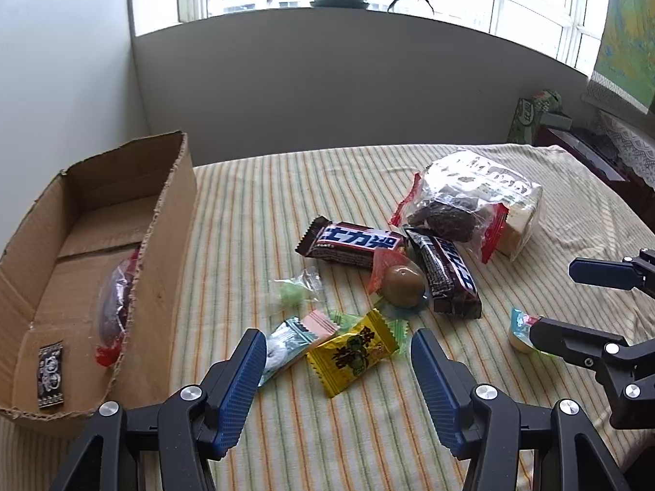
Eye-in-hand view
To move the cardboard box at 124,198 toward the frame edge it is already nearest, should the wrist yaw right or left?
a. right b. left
a
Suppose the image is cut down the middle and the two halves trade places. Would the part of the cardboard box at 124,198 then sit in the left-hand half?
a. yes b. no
b
